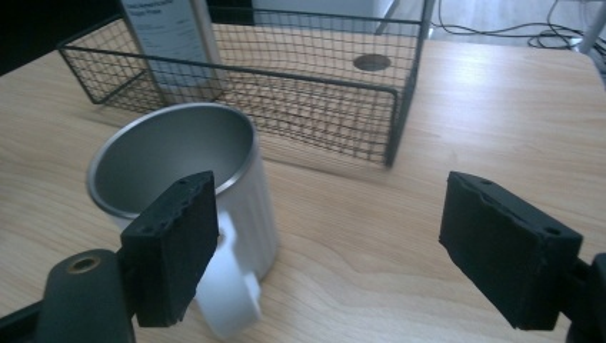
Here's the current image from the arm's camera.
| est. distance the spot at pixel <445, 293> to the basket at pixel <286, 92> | 10.8 inches. |
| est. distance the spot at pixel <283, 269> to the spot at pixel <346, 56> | 12.7 inches. |
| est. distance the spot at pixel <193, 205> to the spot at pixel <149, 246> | 0.6 inches. |
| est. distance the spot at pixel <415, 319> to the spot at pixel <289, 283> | 3.2 inches. |
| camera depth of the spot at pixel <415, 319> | 7.4 inches. |
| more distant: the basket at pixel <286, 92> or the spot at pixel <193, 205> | The basket at pixel <286, 92>. |
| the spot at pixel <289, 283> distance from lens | 8.3 inches. |
